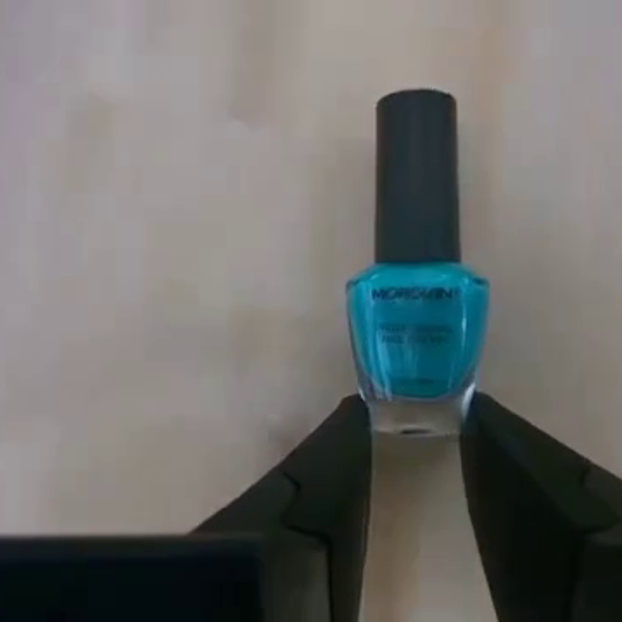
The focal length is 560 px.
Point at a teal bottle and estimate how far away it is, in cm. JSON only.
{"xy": [415, 329], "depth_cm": 10.3}
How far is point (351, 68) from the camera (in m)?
0.121
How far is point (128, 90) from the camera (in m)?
0.121
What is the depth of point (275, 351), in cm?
11.7
